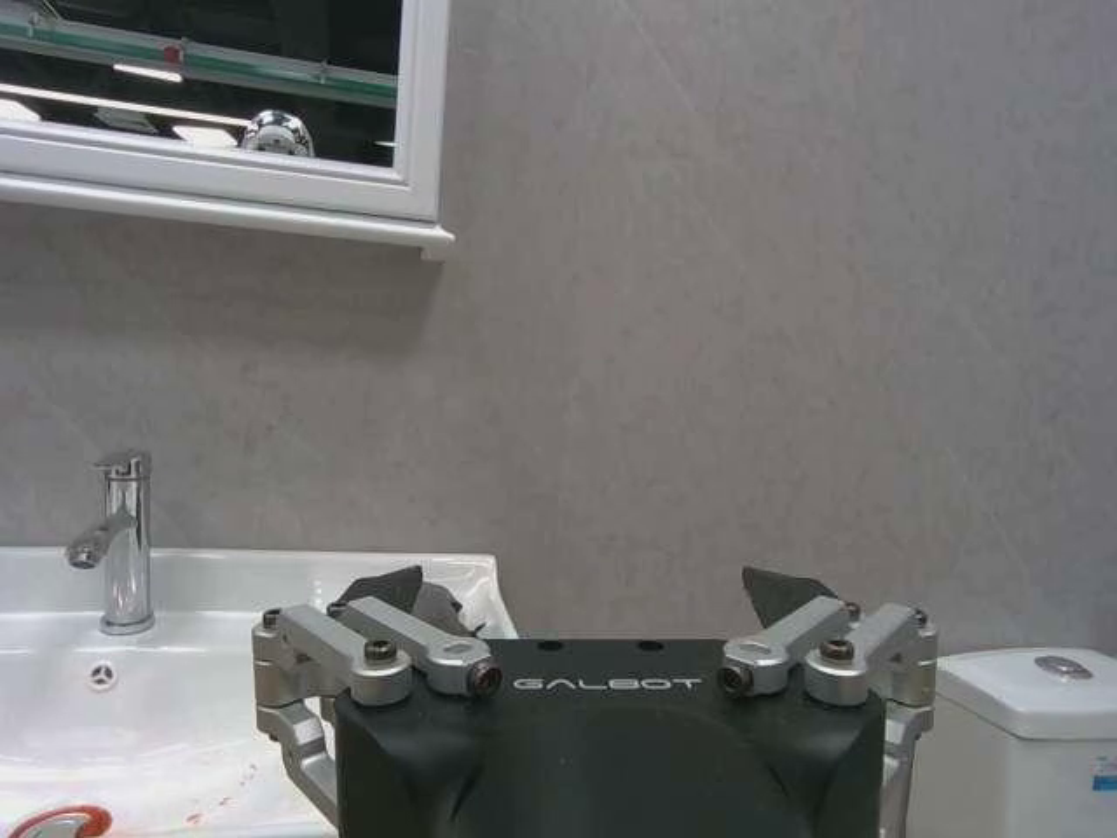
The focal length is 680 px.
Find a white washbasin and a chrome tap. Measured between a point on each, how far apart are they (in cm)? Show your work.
White washbasin: at (130, 725), depth: about 64.9 cm
Chrome tap: at (117, 542), depth: about 68.2 cm
Offset across the image: about 17.4 cm
Depth offset = 68.2 - 64.9 = 3.3 cm
Distance = sqrt(offset across the image^2 + depth offset^2) = sqrt(17.4^2 + 3.3^2) = 17.7 cm
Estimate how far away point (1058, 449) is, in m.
1.047
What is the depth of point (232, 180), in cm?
66.1
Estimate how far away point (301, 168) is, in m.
0.676
